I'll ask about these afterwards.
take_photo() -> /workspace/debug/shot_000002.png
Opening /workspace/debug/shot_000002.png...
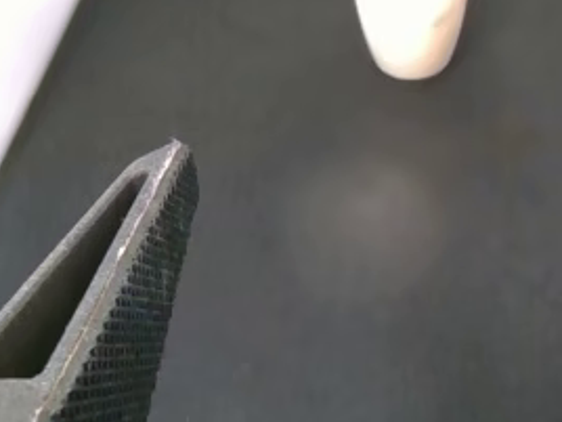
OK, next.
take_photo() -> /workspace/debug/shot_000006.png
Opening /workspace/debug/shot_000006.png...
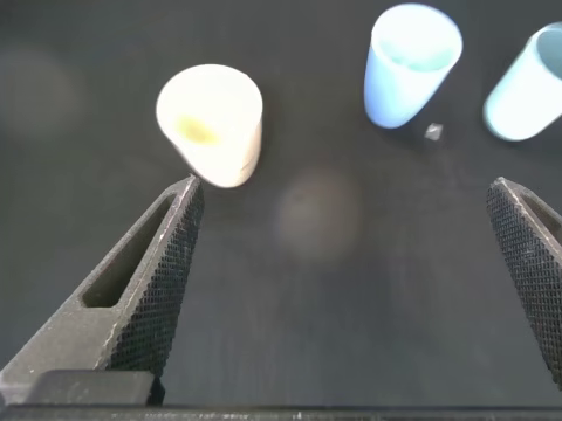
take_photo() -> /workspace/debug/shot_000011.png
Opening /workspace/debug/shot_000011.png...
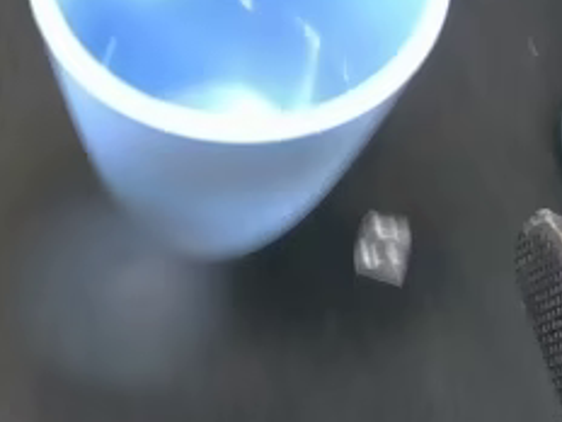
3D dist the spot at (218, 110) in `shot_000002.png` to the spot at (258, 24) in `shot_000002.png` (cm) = 9.5
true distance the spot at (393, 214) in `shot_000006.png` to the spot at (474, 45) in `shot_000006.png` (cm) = 24.5
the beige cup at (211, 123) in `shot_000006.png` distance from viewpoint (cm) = 35.5
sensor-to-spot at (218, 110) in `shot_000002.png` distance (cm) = 49.2
